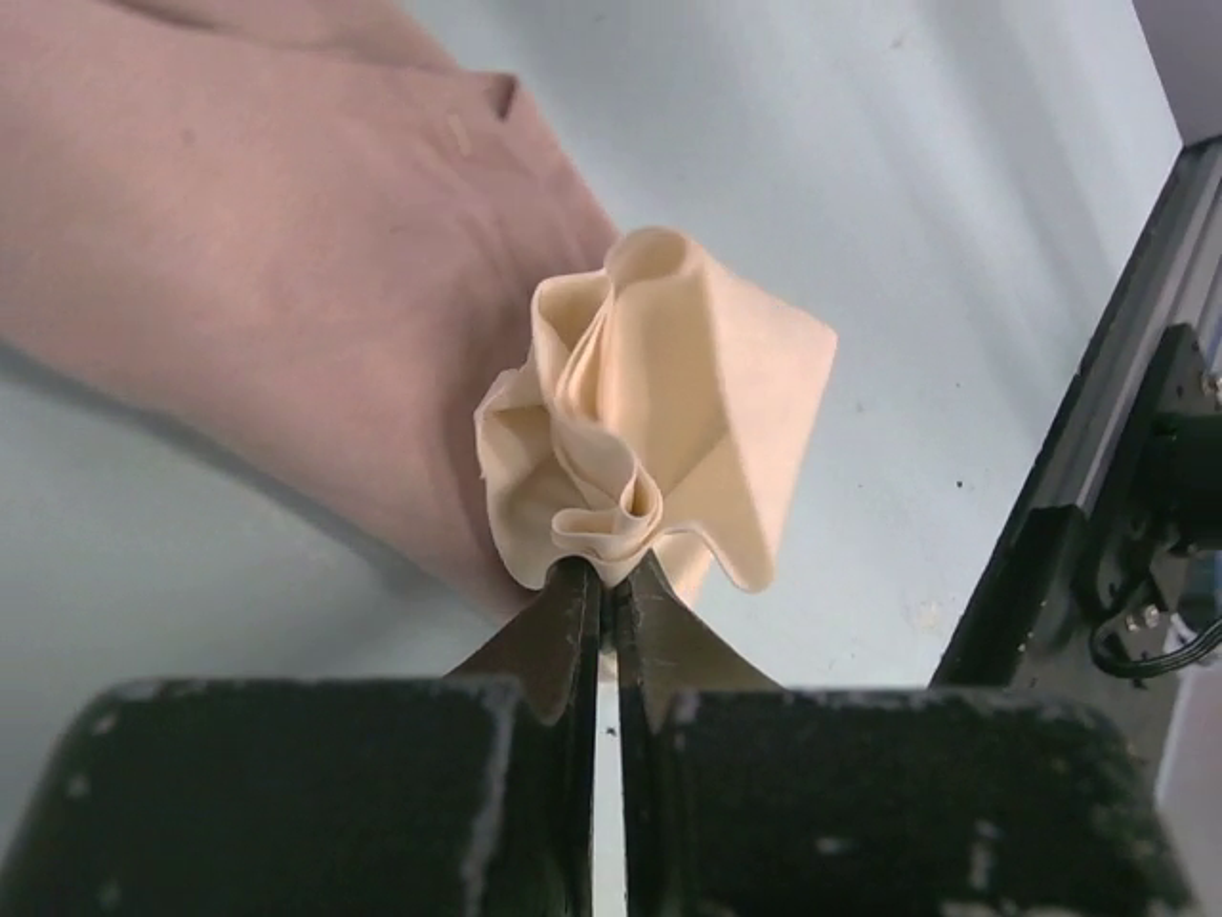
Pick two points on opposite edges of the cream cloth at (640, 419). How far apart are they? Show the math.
True size ~ 5.7 cm
Opposite edges: (494, 380), (800, 463)
Apparent size = sqrt((800 - 494)**2 + (463 - 380)**2) = 317 px
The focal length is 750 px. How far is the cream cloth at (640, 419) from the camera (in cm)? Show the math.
Depth = focal length * true size / apparent size = 750 * 5.7 / 317 = 13.5 cm
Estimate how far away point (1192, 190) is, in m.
0.482
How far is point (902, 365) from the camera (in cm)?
25.4
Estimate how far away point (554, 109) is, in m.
0.178
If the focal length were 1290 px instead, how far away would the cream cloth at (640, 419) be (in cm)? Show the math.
Depth = focal length * true size / apparent size = 1290 * 5.7 / 317 = 23.2 cm
